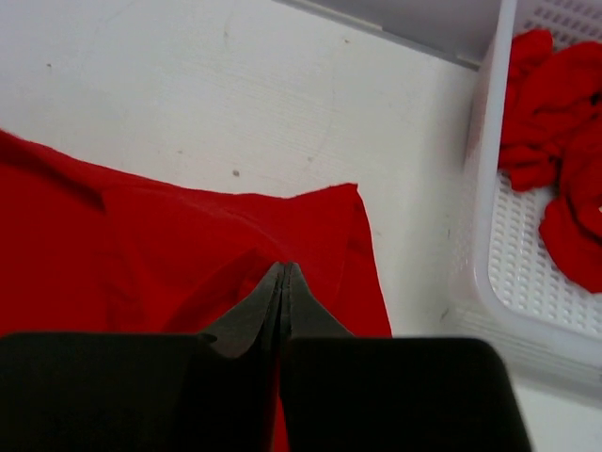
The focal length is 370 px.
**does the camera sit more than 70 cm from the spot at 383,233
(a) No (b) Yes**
(a)

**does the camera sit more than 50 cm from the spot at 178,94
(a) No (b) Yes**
(a)

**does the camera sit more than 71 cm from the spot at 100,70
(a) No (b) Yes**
(a)

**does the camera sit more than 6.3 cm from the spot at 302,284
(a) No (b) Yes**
(b)

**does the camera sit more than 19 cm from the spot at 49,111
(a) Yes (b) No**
(a)

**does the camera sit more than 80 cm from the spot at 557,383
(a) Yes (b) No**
(b)

